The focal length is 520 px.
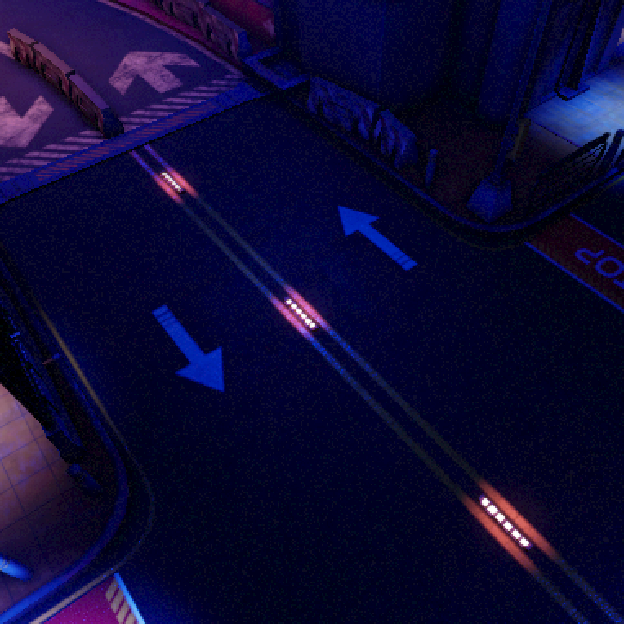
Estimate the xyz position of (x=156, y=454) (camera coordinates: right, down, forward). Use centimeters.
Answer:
(-307, 286, 1005)

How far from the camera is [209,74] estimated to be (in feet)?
64.2

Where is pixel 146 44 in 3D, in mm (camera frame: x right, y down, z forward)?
(-6106, -9636, 21098)

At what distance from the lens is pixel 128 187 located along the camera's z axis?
15611 mm

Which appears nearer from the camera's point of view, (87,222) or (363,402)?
(363,402)

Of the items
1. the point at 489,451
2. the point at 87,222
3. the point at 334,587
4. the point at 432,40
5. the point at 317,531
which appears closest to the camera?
the point at 334,587

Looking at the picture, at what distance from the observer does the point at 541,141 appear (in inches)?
632

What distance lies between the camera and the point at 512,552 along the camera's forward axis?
8549 mm

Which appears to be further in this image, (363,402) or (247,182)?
(247,182)

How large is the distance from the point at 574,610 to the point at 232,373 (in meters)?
7.75

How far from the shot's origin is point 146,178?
15.8 metres

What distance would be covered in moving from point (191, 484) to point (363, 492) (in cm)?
326

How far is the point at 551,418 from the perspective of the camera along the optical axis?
10.2 metres

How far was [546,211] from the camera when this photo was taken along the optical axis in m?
14.0

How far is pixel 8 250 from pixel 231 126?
24.8 ft

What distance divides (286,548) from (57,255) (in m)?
9.66

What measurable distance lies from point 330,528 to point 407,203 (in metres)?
9.18

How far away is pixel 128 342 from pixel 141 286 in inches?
67.0

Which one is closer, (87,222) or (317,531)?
(317,531)

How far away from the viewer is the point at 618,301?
481 inches

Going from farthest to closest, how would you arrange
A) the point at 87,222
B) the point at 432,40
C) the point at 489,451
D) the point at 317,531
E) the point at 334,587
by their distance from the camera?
1. the point at 432,40
2. the point at 87,222
3. the point at 489,451
4. the point at 317,531
5. the point at 334,587

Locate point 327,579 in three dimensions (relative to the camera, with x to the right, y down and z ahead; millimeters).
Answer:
(267, 4594, 8384)

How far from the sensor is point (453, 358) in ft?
37.1
